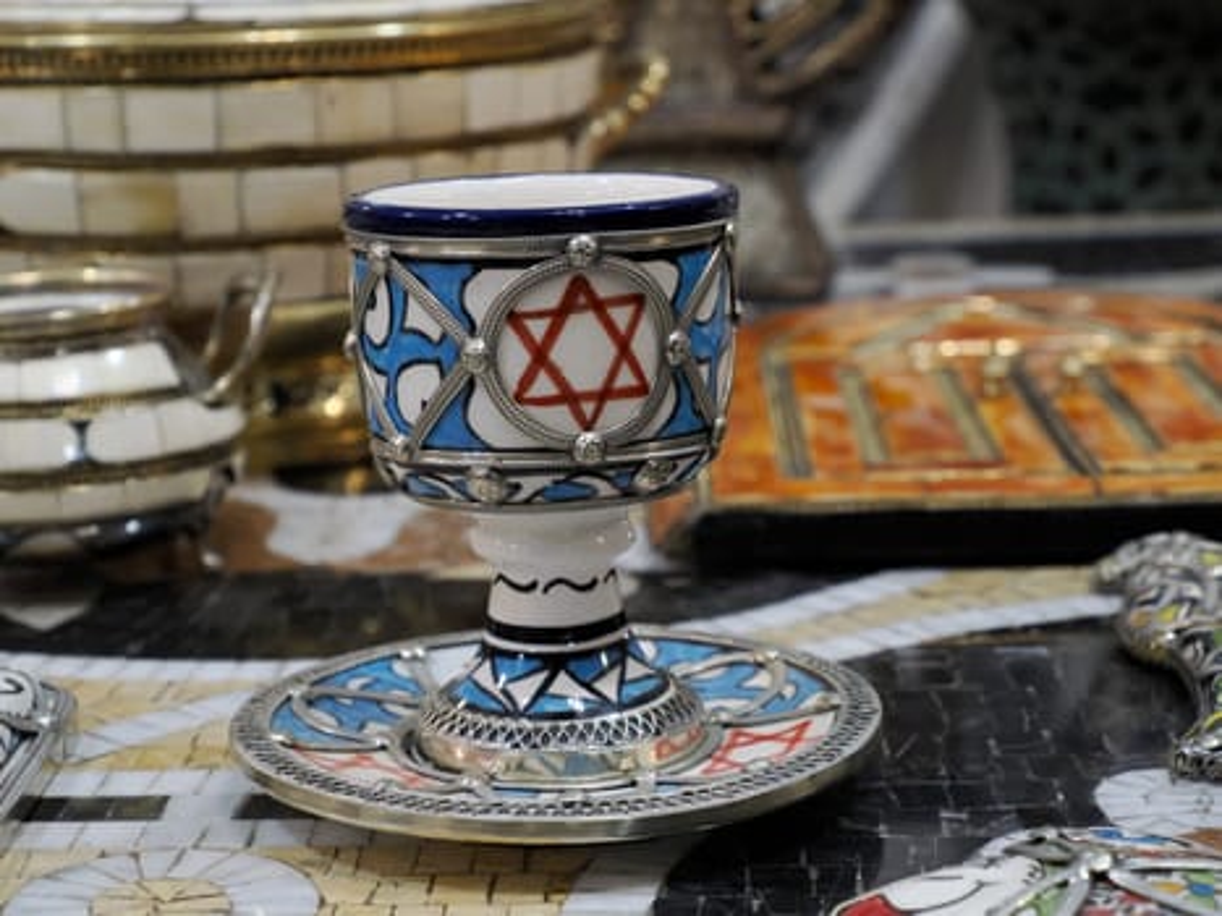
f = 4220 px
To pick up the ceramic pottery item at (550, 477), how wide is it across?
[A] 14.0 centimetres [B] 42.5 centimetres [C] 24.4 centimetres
[A]
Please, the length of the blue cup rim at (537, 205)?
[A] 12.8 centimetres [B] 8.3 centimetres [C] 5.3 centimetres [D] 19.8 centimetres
[B]
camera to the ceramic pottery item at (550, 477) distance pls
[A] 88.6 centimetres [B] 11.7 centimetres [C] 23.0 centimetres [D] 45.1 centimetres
[A]
